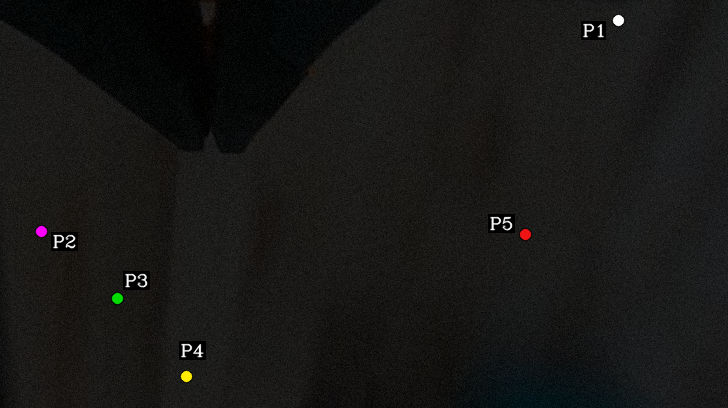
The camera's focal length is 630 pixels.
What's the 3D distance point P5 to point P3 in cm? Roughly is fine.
Somewhere around 22 cm.
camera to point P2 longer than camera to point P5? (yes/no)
No
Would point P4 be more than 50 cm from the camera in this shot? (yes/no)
No
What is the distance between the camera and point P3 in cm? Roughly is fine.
It's about 32 cm away.
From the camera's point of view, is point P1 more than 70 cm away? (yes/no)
No
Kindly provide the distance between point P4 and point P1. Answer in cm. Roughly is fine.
approx 29 cm
